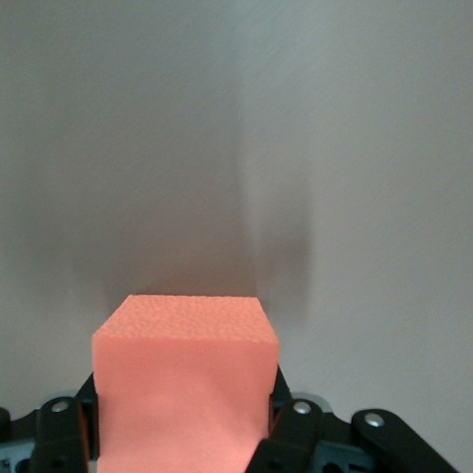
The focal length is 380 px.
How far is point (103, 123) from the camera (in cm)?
17.3
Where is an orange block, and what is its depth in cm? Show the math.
Pixel: (185, 364)
Edges: (96, 384), (273, 384)
Size in pixels = 273 - 96 = 177 px
Actual size ≈ 5.5 cm
Depth = focal length · actual size / size in pixels = 380 · 5.5 / 177 = 11.8 cm
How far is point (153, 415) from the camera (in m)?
0.119
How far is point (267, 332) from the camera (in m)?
0.126
